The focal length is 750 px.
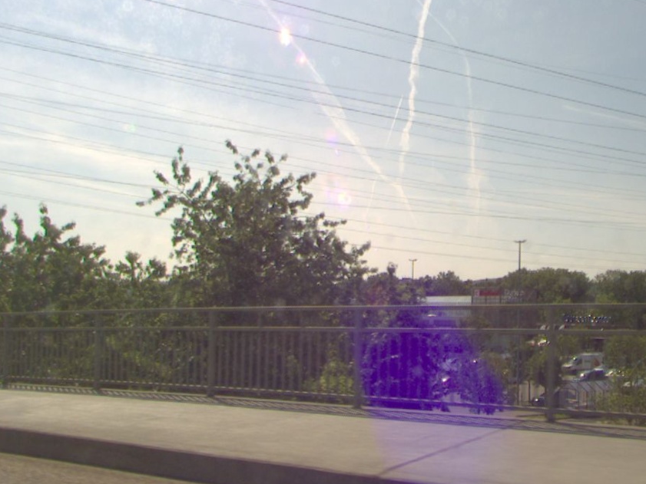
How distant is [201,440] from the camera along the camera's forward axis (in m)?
7.18

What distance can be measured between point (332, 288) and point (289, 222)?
2175mm

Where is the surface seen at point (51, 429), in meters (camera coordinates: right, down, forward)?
(-2.84, 1.91, 8.08)

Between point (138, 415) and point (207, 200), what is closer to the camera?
point (138, 415)

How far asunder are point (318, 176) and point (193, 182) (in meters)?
3.75

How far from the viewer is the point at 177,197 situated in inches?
922

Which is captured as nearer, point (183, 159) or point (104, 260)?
point (183, 159)

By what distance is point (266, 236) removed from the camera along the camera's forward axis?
18.5m

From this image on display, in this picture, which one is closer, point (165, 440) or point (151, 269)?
point (165, 440)

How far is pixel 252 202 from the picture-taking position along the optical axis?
62.6 feet

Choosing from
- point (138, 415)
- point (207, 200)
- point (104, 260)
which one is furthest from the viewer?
point (104, 260)

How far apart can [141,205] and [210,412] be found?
14.0 meters

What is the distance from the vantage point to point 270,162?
22.7 m

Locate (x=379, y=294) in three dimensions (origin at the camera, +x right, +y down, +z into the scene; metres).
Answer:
(1.56, 1.40, 20.81)

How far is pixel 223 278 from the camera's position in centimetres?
1867

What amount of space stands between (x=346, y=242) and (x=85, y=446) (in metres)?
17.0

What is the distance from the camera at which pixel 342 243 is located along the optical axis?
21.1 meters

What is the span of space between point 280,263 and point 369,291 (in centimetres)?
269

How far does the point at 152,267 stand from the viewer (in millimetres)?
31394

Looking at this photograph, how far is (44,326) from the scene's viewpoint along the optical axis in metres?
16.1

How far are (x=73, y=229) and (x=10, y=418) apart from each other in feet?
44.4

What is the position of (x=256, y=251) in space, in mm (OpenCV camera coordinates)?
(-1517, 213, 17729)

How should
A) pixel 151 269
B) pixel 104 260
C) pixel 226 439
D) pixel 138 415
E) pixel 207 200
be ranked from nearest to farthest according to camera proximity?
pixel 226 439 < pixel 138 415 < pixel 207 200 < pixel 104 260 < pixel 151 269
